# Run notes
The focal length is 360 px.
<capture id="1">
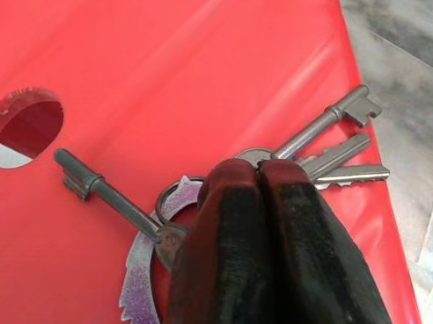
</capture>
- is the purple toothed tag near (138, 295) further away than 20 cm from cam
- No.
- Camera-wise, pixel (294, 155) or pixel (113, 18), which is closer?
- Looking at pixel (294, 155) and pixel (113, 18), the camera sits closer to pixel (294, 155).
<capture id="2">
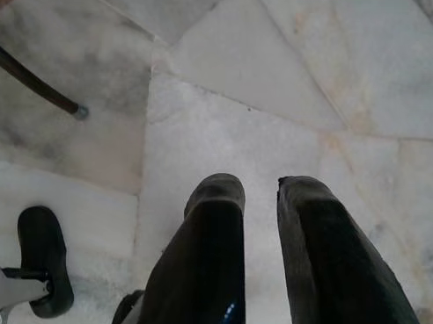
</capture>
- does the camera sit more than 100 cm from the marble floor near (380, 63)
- No.
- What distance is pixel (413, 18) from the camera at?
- From where the picture was taken, pixel (413, 18) is about 65.2 cm away.
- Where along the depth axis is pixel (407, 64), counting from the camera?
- The distance between the camera and pixel (407, 64) comes out to 65.1 cm.
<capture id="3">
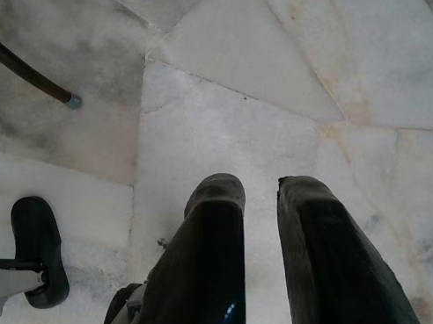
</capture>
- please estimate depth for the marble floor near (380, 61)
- The distance between the lens and the marble floor near (380, 61) is 64.2 cm.
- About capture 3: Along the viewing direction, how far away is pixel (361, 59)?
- The distance between the camera and pixel (361, 59) comes out to 64.2 cm.
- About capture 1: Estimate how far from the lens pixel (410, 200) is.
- Pixel (410, 200) lies at roughly 54.9 cm from the camera.
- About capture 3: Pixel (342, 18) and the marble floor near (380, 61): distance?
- Measured point to point, pixel (342, 18) and the marble floor near (380, 61) are 10.5 cm apart.
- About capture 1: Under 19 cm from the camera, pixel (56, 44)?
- Yes.
